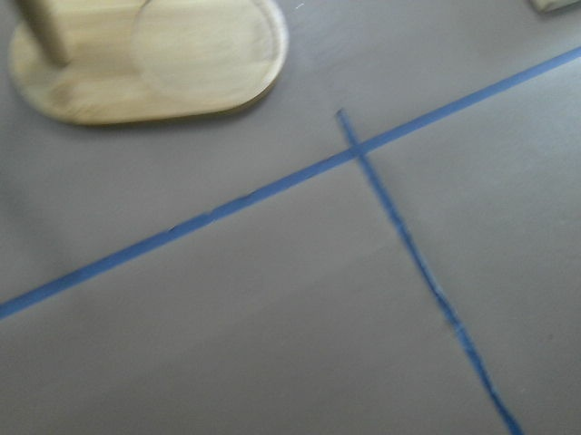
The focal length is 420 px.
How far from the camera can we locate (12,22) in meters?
0.344

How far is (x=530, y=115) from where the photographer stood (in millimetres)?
402

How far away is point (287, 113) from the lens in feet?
1.187

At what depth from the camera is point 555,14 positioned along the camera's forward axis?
1.453ft

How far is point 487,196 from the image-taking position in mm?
371

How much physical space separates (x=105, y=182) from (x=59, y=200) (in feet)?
0.115

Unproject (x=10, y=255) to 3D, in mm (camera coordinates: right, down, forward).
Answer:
(-199, 25, 298)

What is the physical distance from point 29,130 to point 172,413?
23.6 cm

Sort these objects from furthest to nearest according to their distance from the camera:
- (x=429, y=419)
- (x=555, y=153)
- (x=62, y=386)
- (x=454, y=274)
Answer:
(x=555, y=153)
(x=454, y=274)
(x=429, y=419)
(x=62, y=386)

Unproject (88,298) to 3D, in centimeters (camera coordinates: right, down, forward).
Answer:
(-14.3, 5.6, 29.9)

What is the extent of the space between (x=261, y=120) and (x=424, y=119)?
148 mm

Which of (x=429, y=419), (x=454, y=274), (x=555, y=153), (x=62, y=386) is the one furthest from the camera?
(x=555, y=153)

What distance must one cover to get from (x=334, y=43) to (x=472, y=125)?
0.485ft

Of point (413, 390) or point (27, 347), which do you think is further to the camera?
point (413, 390)

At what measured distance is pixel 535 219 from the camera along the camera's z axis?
0.373 meters

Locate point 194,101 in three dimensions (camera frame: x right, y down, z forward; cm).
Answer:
(-7.8, -9.7, 34.2)

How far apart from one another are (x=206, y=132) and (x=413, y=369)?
0.248 metres

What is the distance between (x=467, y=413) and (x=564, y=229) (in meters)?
0.185

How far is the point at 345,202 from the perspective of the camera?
1.144 feet

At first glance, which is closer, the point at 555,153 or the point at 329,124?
the point at 329,124

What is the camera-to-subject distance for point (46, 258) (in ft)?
0.989

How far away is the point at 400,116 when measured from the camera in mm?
379

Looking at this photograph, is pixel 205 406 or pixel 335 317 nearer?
pixel 205 406
